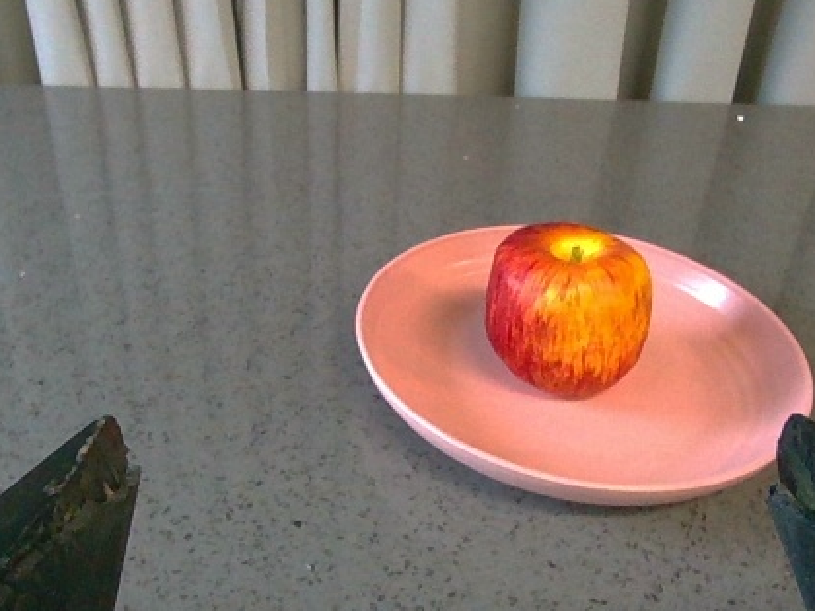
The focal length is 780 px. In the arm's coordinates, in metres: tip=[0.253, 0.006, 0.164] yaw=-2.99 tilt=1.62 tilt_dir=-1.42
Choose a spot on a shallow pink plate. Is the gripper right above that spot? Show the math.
Shallow pink plate: pixel (687, 427)
Going straight down, the gripper lands: below the image
Error right in the image ~ 0.131 m
Error up in the image ~ 0.175 m
Image right, in the arm's axes = (cos(yaw), sin(yaw)) = (cos(-2.99), sin(-2.99)) = (-0.989, -0.151)
Image up, in the arm's axes = (-sin(yaw), cos(yaw)) = (0.151, -0.989)
Move = error right * image right + error up * image up = 0.131 * (-0.989, -0.151) + 0.175 * (0.151, -0.989) = (-0.103, -0.193) m
Target = tip + move = (0.253, 0.006) + (-0.103, -0.193) = (0.150, -0.187) m
Length of the move = sqrt((-0.103)**2 + (-0.193)**2) = 0.219 m
Lined up (within 0.02 m)? 0.219 >= 0.02, so no
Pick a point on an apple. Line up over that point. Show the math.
Apple: pixel (566, 287)
Going straight down, the gripper lands: below the image
Error right in the image ~ 0.073 m
Error up in the image ~ 0.188 m
Image right, in the arm's axes = (cos(yaw), sin(yaw)) = (cos(-2.99), sin(-2.99)) = (-0.989, -0.151)
Image up, in the arm's axes = (-sin(yaw), cos(yaw)) = (0.151, -0.989)
Move = error right * image right + error up * image up = 0.073 * (-0.989, -0.151) + 0.188 * (0.151, -0.989) = (-0.044, -0.197) m
Target = tip + move = (0.253, 0.006) + (-0.044, -0.197) = (0.209, -0.191) m
Length of the move = sqrt((-0.044)**2 + (-0.197)**2) = 0.202 m
Lined up before moving (within 0.02 m)? 0.202 >= 0.02, so no
